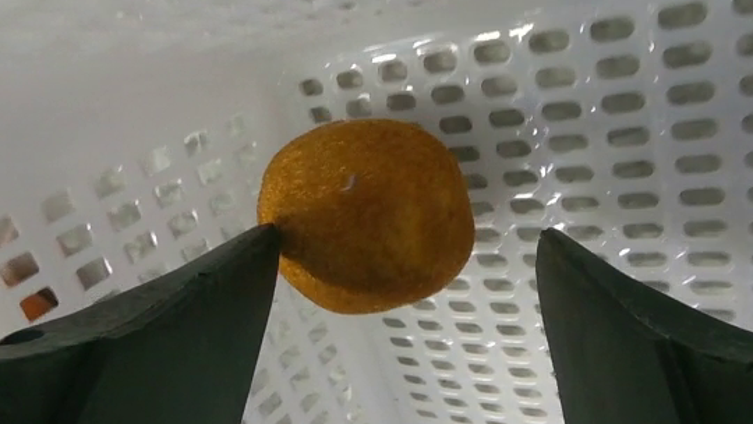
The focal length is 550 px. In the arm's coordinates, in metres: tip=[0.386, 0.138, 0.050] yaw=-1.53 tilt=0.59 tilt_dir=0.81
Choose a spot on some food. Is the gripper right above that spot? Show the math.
Food: at (364, 198)
Spot straight below the gripper: (404, 239)
Gap right in the image ~ -0.008 m
Gap up in the image ~ 0.013 m
Image right, in the arm's axes = (cos(yaw), sin(yaw)) = (cos(-1.53), sin(-1.53)) = (0.041, -0.999)
Image up, in the arm's axes = (-sin(yaw), cos(yaw)) = (0.999, 0.041)
Move = gap right * image right + gap up * image up = -0.008 * (0.041, -0.999) + 0.013 * (0.999, 0.041) = (0.013, 0.009) m
Target = tip + move = (0.386, 0.138) + (0.013, 0.009) = (0.399, 0.147) m
Length of the move = sqrt(0.013**2 + 0.009**2) = 0.016 m
Lined up (within 0.02 m)? 0.016 < 0.02, so yes
